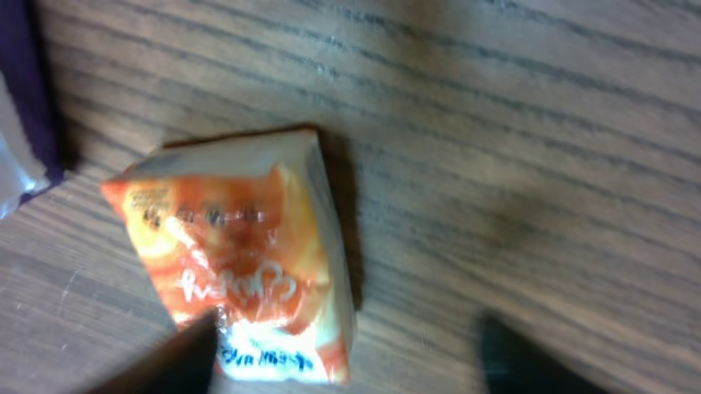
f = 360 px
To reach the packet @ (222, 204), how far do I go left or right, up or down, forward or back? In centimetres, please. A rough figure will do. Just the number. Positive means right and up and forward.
-3, +4, +0
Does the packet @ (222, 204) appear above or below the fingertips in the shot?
above
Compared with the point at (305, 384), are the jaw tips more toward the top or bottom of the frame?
top
